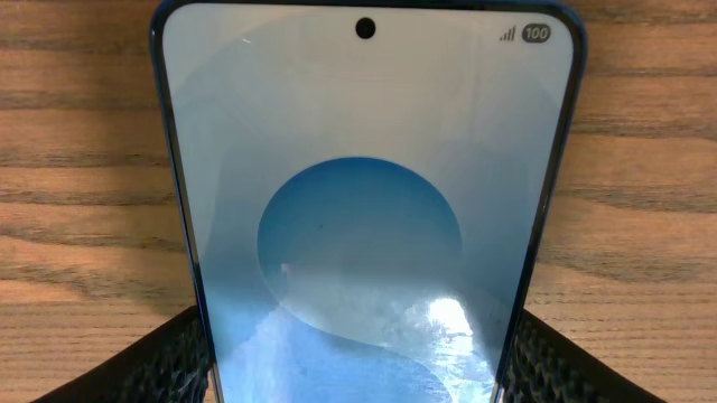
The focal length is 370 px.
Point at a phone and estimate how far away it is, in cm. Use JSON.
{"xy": [366, 115], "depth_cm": 6.4}
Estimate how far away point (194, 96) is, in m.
0.064
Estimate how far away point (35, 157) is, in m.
0.078
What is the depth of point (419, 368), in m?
0.089
